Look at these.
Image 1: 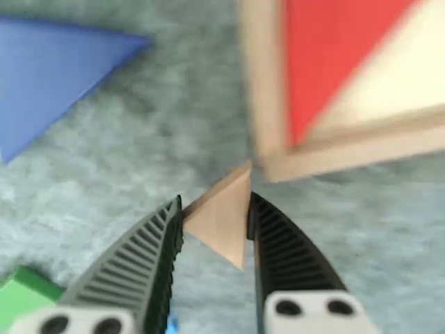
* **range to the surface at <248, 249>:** 14.4 centimetres
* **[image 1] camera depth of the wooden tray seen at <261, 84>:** 9.4 centimetres
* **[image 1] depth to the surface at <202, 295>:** 16.0 centimetres
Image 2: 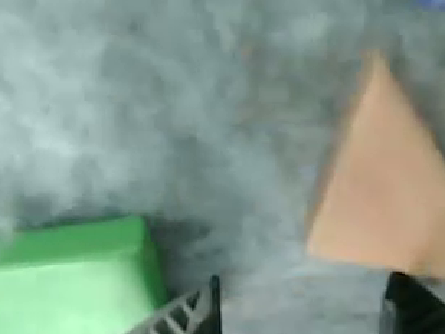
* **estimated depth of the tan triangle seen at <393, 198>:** 9.7 centimetres
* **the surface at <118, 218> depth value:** 10.5 centimetres
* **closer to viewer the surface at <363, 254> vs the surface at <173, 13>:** the surface at <173, 13>
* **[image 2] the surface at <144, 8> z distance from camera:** 8.5 centimetres
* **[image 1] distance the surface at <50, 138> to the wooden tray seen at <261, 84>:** 7.7 centimetres
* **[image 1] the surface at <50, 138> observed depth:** 11.4 centimetres
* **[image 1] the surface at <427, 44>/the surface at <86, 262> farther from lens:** the surface at <86, 262>
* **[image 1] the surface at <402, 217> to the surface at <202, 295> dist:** 10.0 centimetres
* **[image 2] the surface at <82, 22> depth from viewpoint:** 8.6 centimetres
